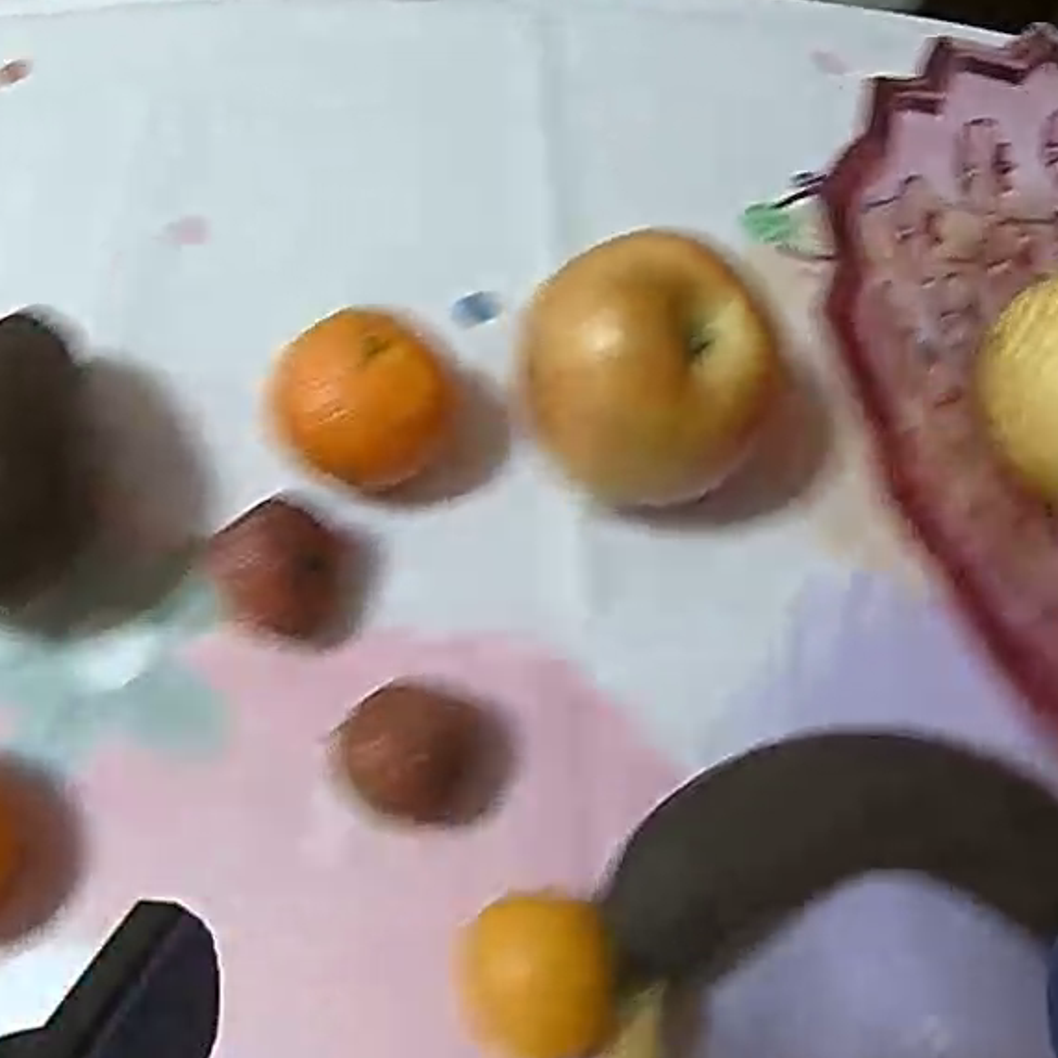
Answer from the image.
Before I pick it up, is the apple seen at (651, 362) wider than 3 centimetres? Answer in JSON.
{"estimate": true}
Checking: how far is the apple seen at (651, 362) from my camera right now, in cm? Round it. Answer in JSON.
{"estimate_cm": 25}
